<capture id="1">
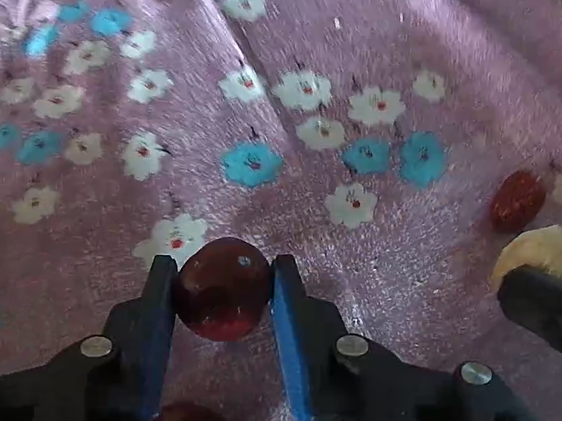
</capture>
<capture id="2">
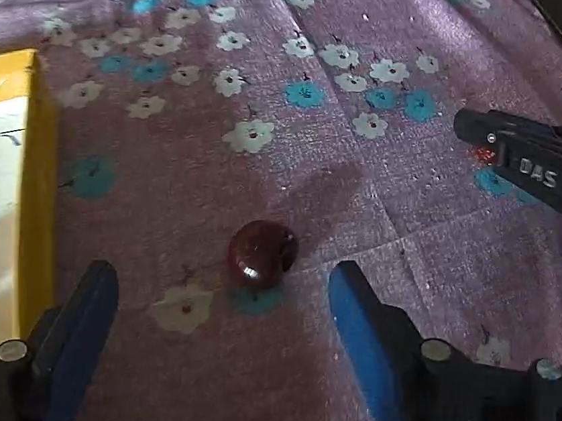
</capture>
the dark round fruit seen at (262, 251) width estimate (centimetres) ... 3
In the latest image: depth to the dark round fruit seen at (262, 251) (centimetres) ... 16
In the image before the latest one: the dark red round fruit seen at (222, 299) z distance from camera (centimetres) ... 10
